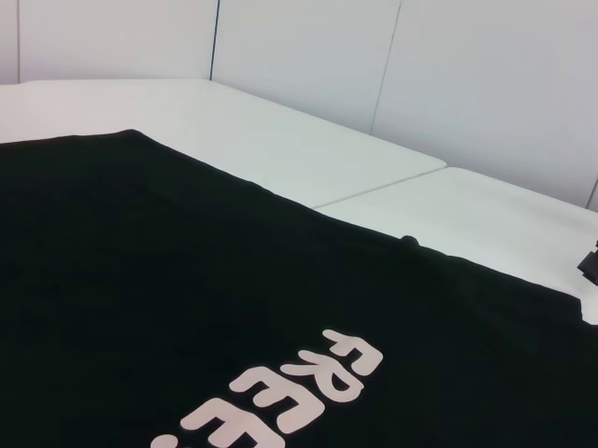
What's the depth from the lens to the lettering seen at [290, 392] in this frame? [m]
0.343 metres
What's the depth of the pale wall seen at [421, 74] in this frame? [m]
0.965 metres
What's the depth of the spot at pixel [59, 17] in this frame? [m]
0.953 metres
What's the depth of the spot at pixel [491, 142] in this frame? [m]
0.927 metres
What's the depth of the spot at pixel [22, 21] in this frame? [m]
0.915 metres
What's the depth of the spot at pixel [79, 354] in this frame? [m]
0.342 metres
